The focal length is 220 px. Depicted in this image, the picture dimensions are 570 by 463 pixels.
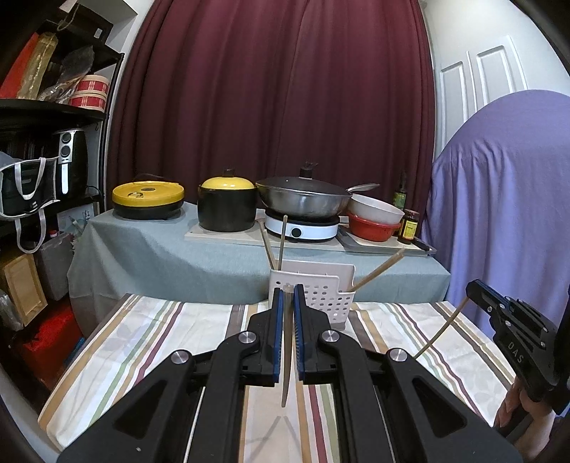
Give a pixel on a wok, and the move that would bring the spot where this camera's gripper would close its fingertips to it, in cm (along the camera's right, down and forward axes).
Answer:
(303, 201), offset (4.4, -14.2, 48.3)

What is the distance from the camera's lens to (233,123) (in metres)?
0.931

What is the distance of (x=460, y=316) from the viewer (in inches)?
19.77

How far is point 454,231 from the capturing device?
714 millimetres

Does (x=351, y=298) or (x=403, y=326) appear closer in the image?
(x=351, y=298)

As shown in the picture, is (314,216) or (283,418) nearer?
(283,418)

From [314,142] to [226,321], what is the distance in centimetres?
88.1

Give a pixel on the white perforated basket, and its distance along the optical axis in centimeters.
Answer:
[326, 297], 43.4 centimeters

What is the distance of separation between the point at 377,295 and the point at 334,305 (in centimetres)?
27.0

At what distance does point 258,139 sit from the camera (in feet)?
3.229

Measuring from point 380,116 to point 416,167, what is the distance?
338 millimetres

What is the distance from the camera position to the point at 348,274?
47.8cm

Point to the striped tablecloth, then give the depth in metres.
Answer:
(150,338), 0.347 metres

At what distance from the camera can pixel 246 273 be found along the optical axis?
586 mm

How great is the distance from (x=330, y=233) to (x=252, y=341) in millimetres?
637

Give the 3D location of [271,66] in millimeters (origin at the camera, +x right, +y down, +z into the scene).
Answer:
(-82, -868, 842)

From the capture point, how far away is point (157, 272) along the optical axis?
576mm

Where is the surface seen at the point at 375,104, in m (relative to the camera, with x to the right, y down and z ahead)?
(0.462, -0.711, 0.926)

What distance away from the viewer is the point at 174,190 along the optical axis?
0.729 meters

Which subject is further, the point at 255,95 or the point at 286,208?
the point at 255,95
